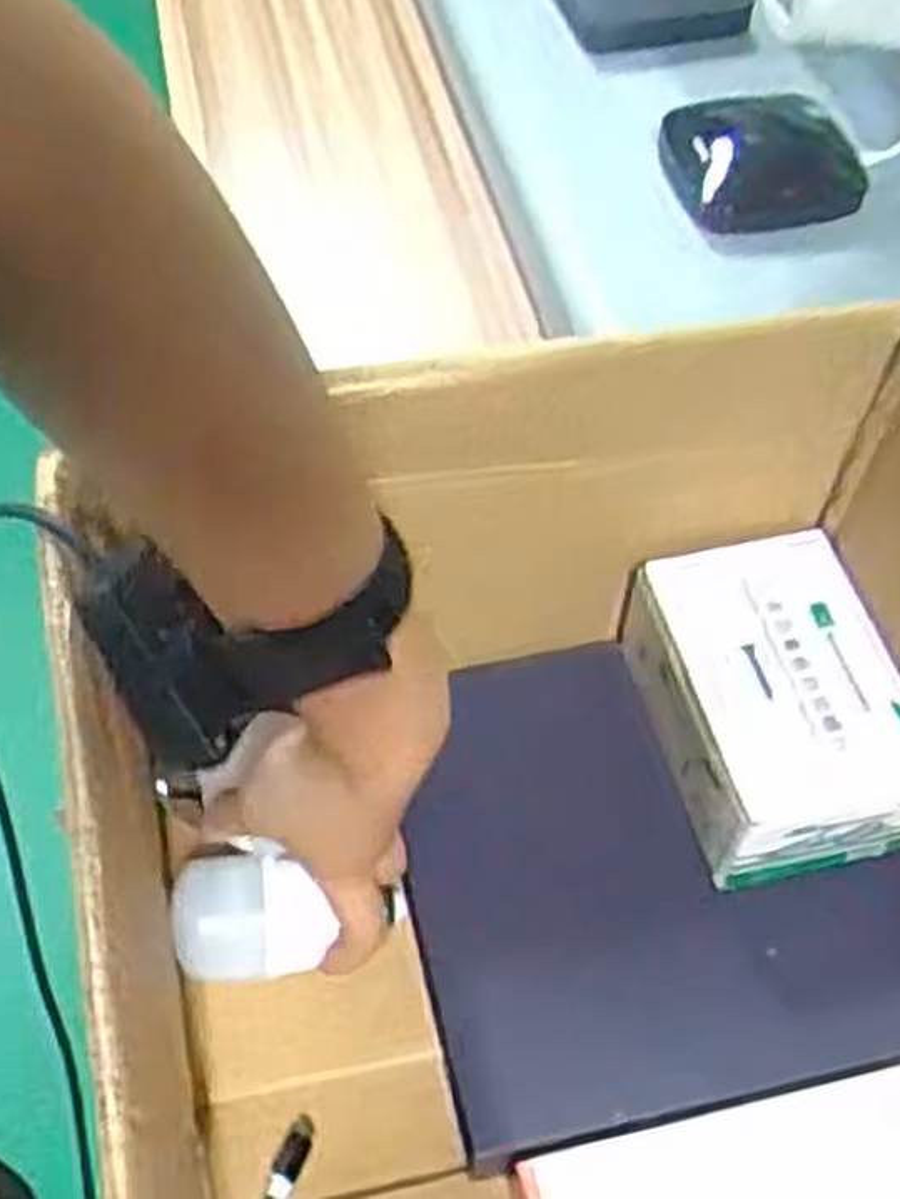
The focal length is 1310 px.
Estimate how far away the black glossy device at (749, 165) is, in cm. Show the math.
Endpoints: (661, 167), (866, 168)
Physical size ~ 11.9 cm
Size in the image = sqrt((866 - 661)**2 + (168 - 167)**2) = 205 px
Distance from the camera = focal length * physical size / size in the image = 1310 * 11.9 / 205 = 76.0 cm
